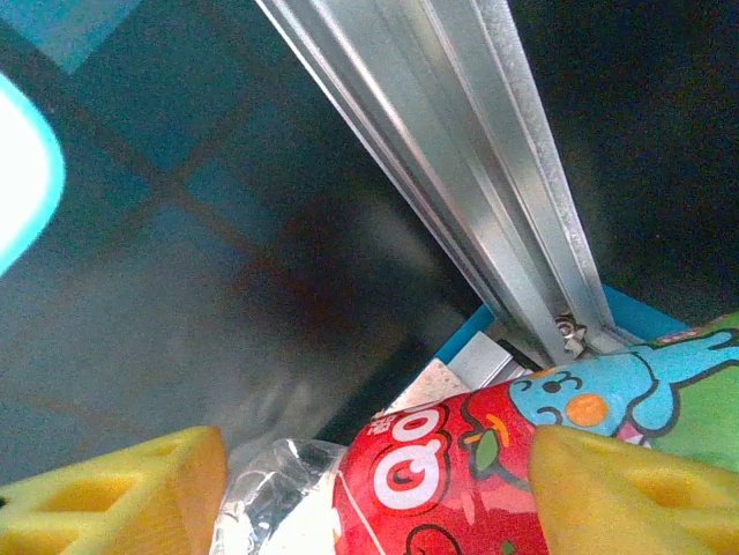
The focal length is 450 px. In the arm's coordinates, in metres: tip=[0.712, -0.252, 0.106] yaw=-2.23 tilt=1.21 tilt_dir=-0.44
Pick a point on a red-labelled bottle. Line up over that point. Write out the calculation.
Red-labelled bottle: pixel (450, 474)
Spot straight below the gripper: (422, 475)
Offset right in the image ≈ 0.007 m
Offset up in the image ≈ -0.001 m
Image right, in the arm's axes = (cos(yaw), sin(yaw)) = (cos(-2.23), sin(-2.23)) = (-0.612, -0.790)
Image up, in the arm's axes = (-sin(yaw), cos(yaw)) = (0.790, -0.612)
Move = offset right × image right + offset up × image up = 0.007 × (-0.612, -0.790) + (-0.001) × (0.790, -0.612) = (-0.005, -0.005) m
Target = tip + move = (0.712, -0.252) + (-0.005, -0.005) = (0.707, -0.257) m
Length of the move = √((-0.005)² + (-0.005)²) = 0.007 m
Lined up to begin with (within 0.02 m)? 0.007 < 0.02, so yes
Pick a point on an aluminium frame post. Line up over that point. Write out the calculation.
Aluminium frame post: pixel (462, 174)
Spot straight below the gripper: (422, 475)
Offset right in the image ≈ 0.029 m
Offset up in the image ≈ 0.073 m
Image right, in the arm's axes = (cos(yaw), sin(yaw)) = (cos(-2.23), sin(-2.23)) = (-0.612, -0.790)
Image up, in the arm's axes = (-sin(yaw), cos(yaw)) = (0.790, -0.612)
Move = offset right × image right + offset up × image up = 0.029 × (-0.612, -0.790) + 0.073 × (0.790, -0.612) = (0.040, -0.068) m
Target = tip + move = (0.712, -0.252) + (0.040, -0.068) = (0.752, -0.320) m
Length of the move = √(0.040² + (-0.068)²) = 0.079 m
Lined up to begin with (within 0.02 m)? 0.079 ≥ 0.02, so no
